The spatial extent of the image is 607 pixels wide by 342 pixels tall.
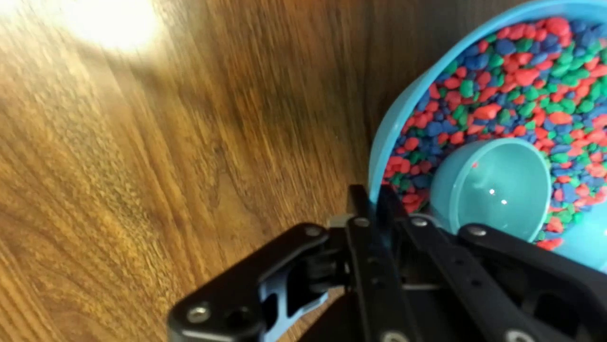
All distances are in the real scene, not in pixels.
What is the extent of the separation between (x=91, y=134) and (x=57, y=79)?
2.9cm

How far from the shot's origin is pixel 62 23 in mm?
161

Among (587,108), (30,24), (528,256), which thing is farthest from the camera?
(587,108)

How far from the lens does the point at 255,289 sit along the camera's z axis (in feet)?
0.302

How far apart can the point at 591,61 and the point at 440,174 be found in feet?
0.293

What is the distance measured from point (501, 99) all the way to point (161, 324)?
17.4 cm

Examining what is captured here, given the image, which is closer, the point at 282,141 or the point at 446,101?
the point at 446,101

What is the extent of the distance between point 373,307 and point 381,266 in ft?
0.062

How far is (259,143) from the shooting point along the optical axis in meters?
0.202

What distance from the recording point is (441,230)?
129 mm

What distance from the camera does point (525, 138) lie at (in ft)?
0.619

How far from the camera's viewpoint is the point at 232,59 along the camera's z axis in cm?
18.3

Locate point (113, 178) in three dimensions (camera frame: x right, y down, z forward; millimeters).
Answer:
(-105, 3, 190)

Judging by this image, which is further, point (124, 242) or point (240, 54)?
point (124, 242)

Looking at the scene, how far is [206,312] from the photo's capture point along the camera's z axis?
3.32 inches

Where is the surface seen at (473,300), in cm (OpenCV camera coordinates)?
(3.9, 2.9, 8.0)

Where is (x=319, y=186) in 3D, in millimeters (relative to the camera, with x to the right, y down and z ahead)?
(9, 9, 221)

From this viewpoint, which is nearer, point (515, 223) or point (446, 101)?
point (446, 101)

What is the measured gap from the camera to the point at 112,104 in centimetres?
17.8

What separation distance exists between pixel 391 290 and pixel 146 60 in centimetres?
15.9

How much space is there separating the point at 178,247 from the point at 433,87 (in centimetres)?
17.0

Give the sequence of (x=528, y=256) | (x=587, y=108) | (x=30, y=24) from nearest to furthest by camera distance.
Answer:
(x=528, y=256) < (x=30, y=24) < (x=587, y=108)

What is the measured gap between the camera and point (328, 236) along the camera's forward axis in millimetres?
124
